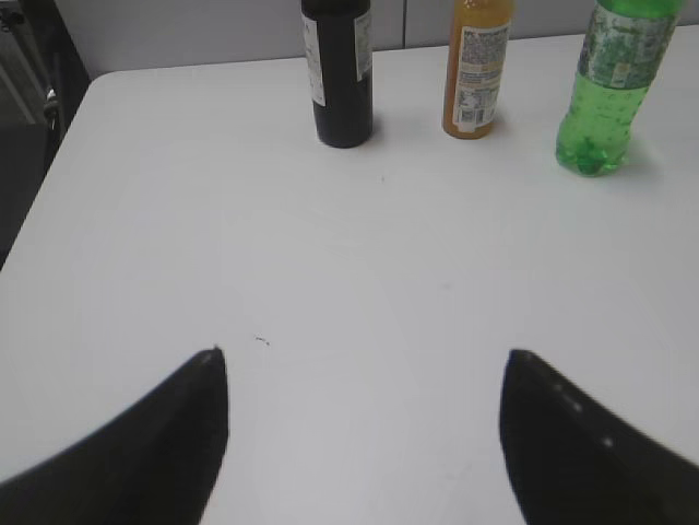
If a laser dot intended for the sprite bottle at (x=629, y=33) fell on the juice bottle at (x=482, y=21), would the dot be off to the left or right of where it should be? left
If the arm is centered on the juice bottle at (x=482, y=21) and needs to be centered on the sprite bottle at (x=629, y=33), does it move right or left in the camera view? right
